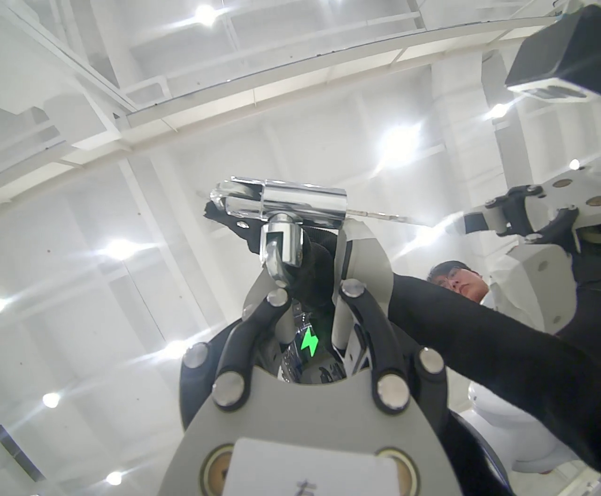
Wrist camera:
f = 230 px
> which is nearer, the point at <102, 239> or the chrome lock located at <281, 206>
the chrome lock located at <281, 206>
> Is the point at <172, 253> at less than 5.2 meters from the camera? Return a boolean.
true
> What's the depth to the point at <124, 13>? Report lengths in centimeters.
294.1 centimeters
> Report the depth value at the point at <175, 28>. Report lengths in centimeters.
320.3 centimeters
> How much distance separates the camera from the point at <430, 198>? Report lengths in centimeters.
395.5 centimeters
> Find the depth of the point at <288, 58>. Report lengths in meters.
3.580 meters
